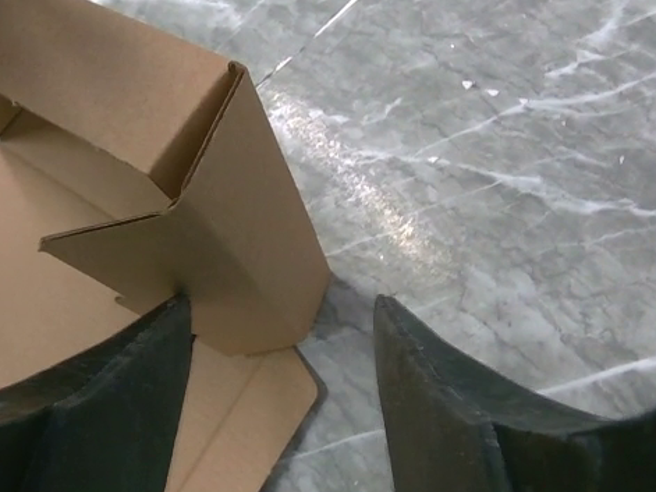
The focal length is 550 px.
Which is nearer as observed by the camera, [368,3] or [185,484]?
[185,484]

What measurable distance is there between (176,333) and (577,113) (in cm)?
17.8

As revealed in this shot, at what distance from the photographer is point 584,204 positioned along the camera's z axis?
0.694 feet

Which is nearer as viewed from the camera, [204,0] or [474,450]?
[474,450]

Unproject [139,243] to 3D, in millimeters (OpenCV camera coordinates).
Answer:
(-41, -1, 116)

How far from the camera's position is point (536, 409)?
7.6cm

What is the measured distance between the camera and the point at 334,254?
23.0 centimetres

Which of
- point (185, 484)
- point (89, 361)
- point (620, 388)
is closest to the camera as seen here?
point (89, 361)

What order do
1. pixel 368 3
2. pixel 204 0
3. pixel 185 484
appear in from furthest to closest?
pixel 204 0
pixel 368 3
pixel 185 484

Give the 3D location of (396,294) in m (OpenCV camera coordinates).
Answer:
(0.027, 0.019, 0.221)

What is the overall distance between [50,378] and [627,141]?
212 mm

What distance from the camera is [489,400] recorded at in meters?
0.080

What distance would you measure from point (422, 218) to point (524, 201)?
39 mm

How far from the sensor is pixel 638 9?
222mm

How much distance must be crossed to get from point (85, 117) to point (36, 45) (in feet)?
0.083

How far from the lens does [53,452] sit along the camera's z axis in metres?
0.067

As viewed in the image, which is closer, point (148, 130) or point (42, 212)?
point (148, 130)

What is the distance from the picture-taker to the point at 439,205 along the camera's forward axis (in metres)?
0.224

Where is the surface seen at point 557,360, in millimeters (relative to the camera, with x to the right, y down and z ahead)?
(83, 41, 202)

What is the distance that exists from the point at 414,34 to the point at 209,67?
15.8 centimetres

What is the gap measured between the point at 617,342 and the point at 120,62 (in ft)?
0.608

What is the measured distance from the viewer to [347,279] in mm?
227

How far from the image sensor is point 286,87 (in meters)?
0.253
